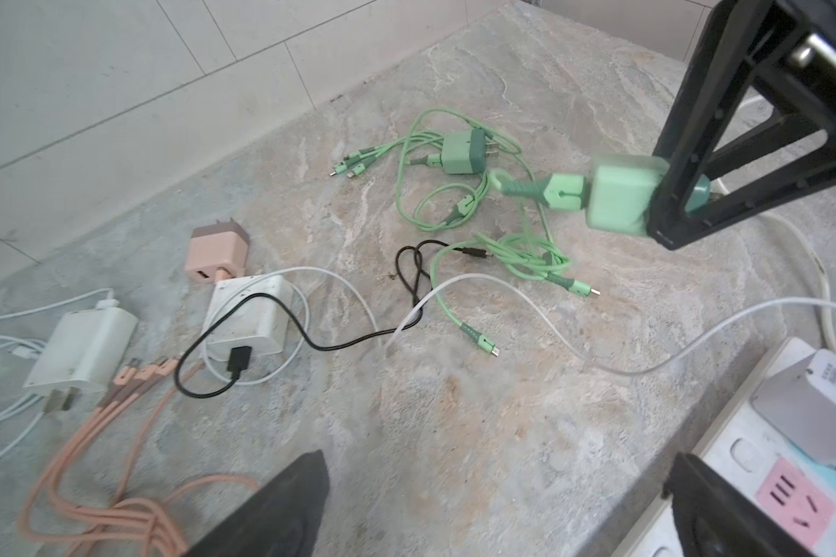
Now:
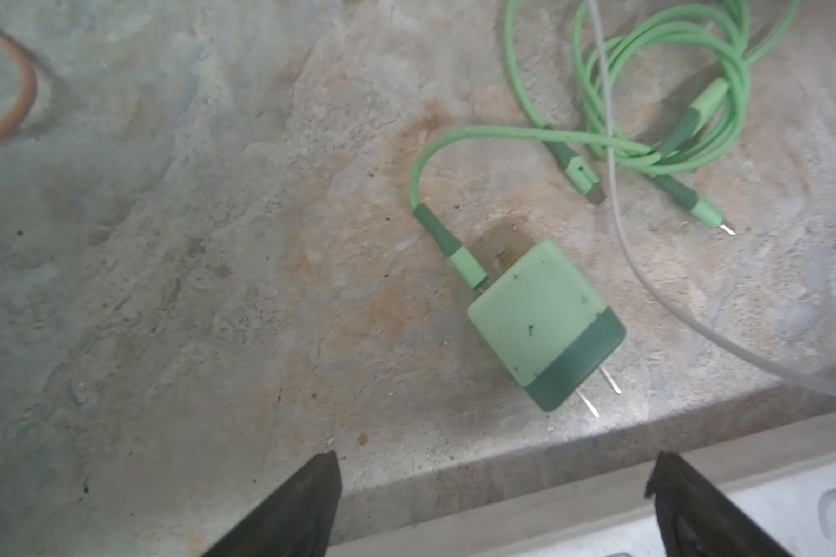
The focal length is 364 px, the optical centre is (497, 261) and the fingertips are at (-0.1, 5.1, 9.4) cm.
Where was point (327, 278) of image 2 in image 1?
[437, 503]
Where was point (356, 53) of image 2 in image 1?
[402, 377]
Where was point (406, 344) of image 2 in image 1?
[494, 515]
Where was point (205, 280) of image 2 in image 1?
[372, 547]
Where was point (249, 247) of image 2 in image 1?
[389, 512]
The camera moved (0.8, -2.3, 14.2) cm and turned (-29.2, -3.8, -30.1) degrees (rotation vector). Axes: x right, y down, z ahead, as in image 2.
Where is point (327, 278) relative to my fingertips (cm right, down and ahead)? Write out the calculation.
Match in image 1: (437, 503)
Lens distortion: small, but non-square pixels can throw off triangulation
Depth by eye ≈ 14.5 cm
Right of the camera = (x - centre x) × depth / focal length = (327 - 497) × 14.5 / 364 = -6.8 cm
Down from the camera = (y - centre y) × depth / focal length = (278 - 261) × 14.5 / 364 = 0.7 cm
From the fingertips = (right, down, depth) - fingertips = (-6.8, 0.7, 14.5) - (-0.1, 5.1, 9.4) = (-6.7, -4.4, 5.1) cm
If I closed now, would that point be between the fingertips? no
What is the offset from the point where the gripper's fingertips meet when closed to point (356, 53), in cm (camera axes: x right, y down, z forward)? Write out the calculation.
Match in image 1: (402, 377)
Lens distortion: small, but non-square pixels can throw off triangulation
Depth by eye ≈ 15.2 cm
Right of the camera ≈ -5.9 cm
Down from the camera ≈ -8.2 cm
From the fingertips = (right, down, depth) - fingertips = (-5.9, -8.2, 15.2) - (-0.1, 5.1, 9.4) = (-5.8, -13.3, 5.8) cm
If I closed now, would that point be between the fingertips? no
